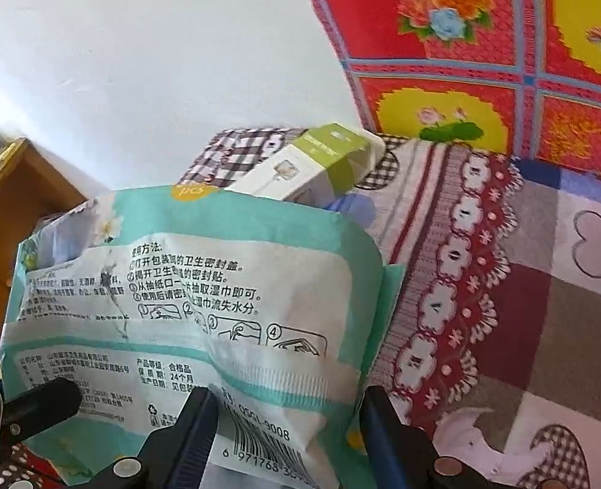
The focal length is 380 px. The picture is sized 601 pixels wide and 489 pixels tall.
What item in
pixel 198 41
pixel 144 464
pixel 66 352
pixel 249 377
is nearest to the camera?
pixel 144 464

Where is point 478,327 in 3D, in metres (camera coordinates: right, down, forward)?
(0.109, 0.047, 0.205)

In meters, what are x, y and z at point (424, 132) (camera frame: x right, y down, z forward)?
(0.107, -0.100, 0.306)

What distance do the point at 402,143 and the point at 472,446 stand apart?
24.0cm

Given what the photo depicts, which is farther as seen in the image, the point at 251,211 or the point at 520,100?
the point at 520,100

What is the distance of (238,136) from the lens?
0.411 meters

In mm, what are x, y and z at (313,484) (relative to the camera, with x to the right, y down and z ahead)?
(4, 64, 86)

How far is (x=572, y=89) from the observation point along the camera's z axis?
191 millimetres

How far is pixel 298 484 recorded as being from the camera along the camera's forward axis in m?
0.091

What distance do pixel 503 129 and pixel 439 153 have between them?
2.32 inches

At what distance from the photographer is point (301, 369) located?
0.089 meters

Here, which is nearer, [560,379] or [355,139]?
[560,379]

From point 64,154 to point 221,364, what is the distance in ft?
3.146

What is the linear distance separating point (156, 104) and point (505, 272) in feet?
1.496

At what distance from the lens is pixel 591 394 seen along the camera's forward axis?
15.4 cm

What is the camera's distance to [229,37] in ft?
1.025

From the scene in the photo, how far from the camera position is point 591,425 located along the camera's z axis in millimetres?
144

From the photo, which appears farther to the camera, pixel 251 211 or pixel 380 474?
pixel 251 211

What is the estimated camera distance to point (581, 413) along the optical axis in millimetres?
151

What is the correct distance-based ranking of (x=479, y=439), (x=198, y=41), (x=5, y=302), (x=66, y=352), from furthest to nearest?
1. (x=5, y=302)
2. (x=198, y=41)
3. (x=479, y=439)
4. (x=66, y=352)

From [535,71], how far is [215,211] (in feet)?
0.765

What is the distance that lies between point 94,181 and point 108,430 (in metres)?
0.911

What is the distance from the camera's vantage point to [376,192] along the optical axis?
0.972ft
